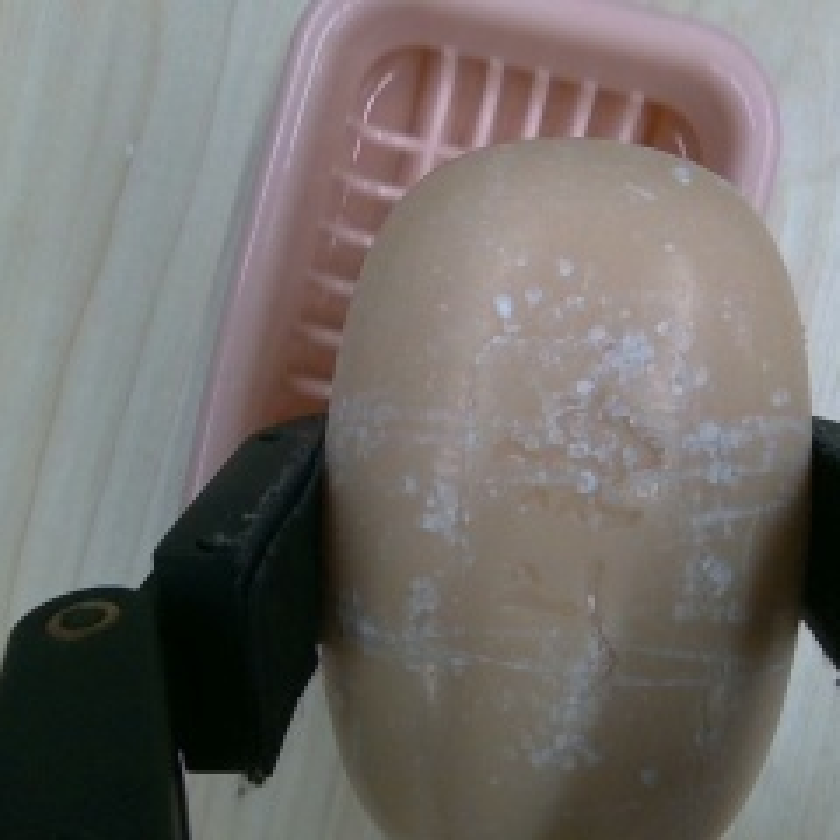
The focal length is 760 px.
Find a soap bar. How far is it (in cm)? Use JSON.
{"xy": [568, 432], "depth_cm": 7.2}
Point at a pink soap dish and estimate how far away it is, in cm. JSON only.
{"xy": [425, 78], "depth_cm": 14.0}
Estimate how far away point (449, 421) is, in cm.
7.3
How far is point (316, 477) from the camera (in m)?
0.08
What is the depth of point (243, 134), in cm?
15.7
